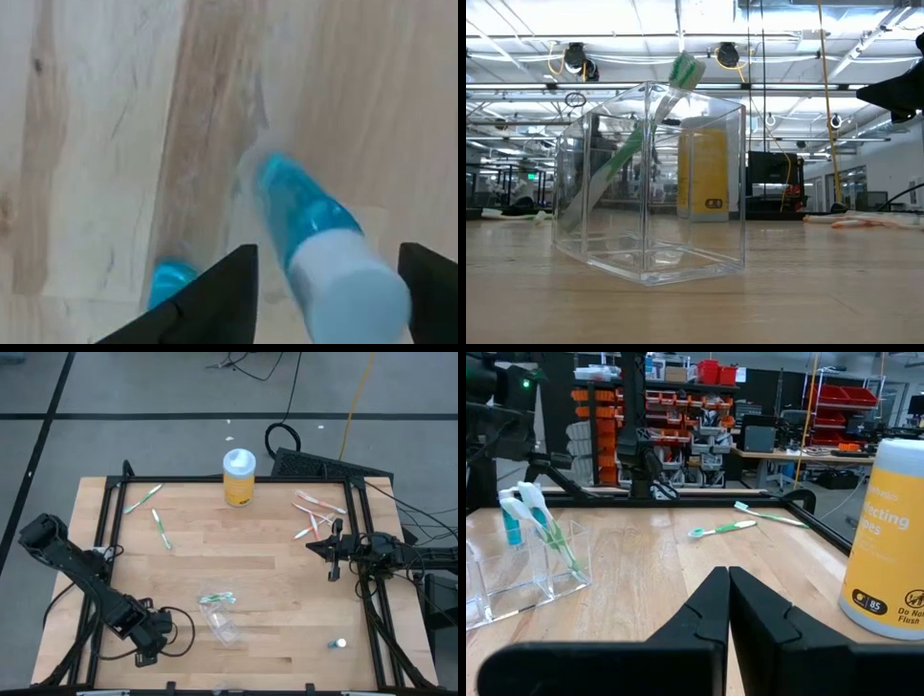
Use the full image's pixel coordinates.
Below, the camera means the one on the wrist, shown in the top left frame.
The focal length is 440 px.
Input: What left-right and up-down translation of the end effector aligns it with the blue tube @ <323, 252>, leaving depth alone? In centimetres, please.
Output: 0.2 centimetres to the left, 0.9 centimetres up
